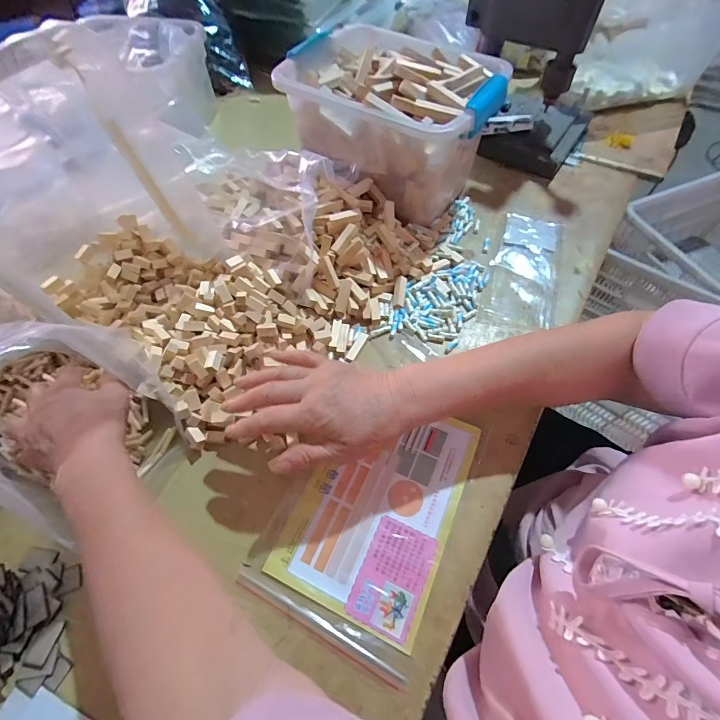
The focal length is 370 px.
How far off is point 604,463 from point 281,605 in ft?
1.300

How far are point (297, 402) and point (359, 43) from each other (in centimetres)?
53.5

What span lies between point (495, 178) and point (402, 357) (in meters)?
0.369

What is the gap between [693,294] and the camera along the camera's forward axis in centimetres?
102.6

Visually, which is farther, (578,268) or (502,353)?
(578,268)

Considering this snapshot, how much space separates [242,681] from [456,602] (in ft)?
0.599

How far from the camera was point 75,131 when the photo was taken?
1.528ft

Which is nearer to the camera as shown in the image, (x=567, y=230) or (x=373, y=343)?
(x=373, y=343)

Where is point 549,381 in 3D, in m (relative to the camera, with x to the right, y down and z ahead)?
(0.163, 0.019, 0.321)

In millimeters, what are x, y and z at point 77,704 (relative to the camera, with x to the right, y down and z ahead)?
(-220, 269, 291)

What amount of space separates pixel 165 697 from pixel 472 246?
0.538m

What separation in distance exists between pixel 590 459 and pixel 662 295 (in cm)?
87.5

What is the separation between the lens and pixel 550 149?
23.48 inches

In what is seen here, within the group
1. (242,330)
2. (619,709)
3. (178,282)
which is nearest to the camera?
(619,709)

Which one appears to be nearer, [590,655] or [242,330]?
[590,655]

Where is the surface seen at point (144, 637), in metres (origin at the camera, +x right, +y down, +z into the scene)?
(-0.123, 0.159, 0.214)

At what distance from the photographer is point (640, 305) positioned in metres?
1.096

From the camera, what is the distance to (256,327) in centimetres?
40.7

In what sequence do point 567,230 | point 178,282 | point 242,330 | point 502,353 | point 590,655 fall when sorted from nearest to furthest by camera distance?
point 590,655
point 502,353
point 242,330
point 178,282
point 567,230

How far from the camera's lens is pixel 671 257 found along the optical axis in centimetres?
112.4

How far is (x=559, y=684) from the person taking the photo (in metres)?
0.204

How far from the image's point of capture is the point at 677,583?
166 millimetres

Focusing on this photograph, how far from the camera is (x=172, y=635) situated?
0.714 feet
